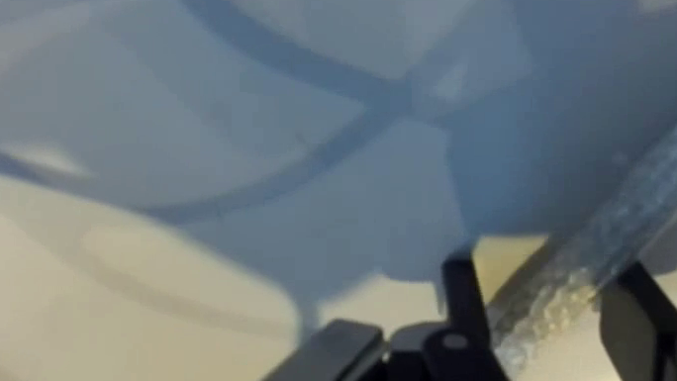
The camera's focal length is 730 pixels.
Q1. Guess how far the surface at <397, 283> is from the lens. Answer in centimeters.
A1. Somewhere near 17.4cm.

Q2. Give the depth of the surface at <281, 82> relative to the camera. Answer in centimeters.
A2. Its depth is about 14.1cm.

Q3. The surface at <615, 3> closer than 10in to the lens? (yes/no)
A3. Yes

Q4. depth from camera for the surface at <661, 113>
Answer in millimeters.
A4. 139mm or so.

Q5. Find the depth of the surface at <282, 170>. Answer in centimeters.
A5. Looks like 15.5cm.

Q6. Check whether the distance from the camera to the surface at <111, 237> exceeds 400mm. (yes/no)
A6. No

